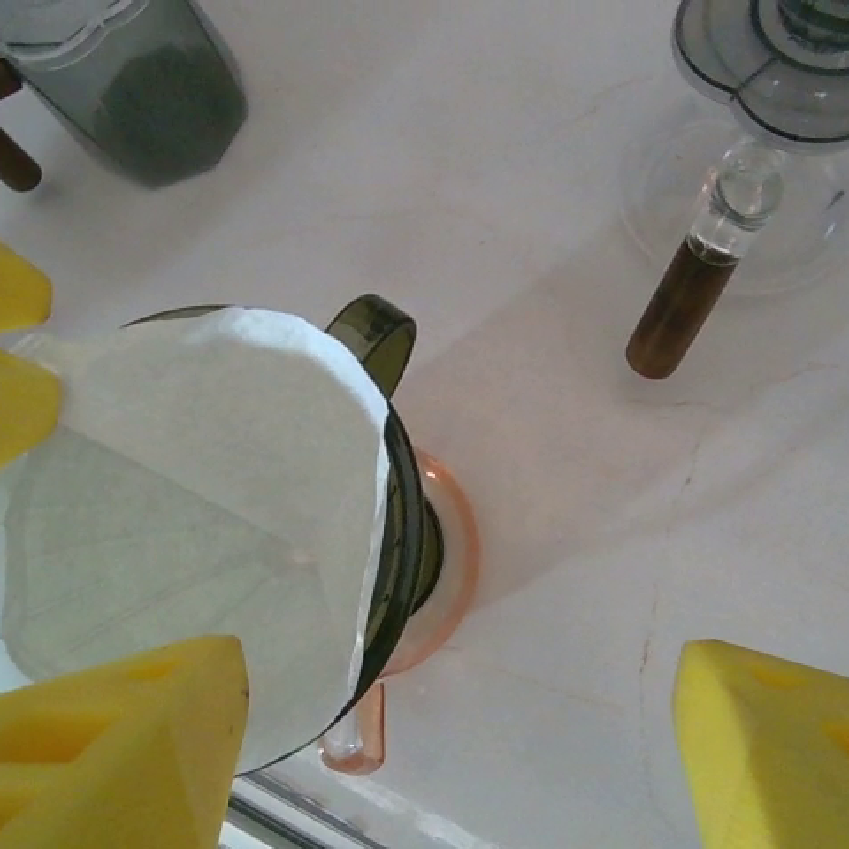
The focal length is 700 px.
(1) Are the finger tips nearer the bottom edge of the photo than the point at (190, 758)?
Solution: No.
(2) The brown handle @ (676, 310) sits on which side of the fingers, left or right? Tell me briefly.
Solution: Right for the brown handle @ (676, 310).
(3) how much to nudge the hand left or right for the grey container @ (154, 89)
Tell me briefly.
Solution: Estimate: 5.5 inches left.
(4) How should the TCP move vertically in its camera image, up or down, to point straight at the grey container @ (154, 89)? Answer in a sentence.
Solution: Move the hand up.
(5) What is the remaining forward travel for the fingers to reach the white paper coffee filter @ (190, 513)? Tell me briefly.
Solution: 3.7 inches along the approach axis.
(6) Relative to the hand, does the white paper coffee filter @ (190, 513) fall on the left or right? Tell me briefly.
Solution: Left.
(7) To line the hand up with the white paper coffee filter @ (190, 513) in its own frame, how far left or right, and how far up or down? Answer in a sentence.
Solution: It's 3.0 inches left and 1.5 inches down in the gripper's frame.
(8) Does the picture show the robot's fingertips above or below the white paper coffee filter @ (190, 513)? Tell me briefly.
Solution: In the picture, the robot's fingertips are below the white paper coffee filter @ (190, 513).
